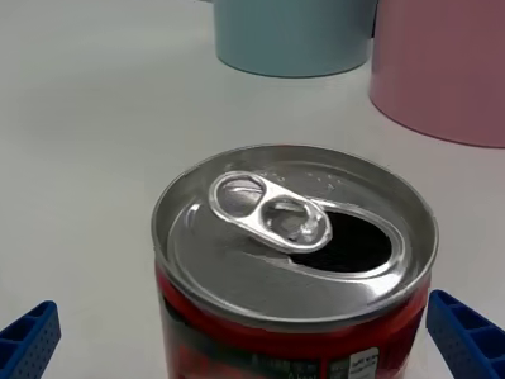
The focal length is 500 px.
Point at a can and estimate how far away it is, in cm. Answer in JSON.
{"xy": [291, 356], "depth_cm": 7.6}
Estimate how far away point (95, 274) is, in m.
0.228
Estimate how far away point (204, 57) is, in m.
0.475
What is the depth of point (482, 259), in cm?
23.1
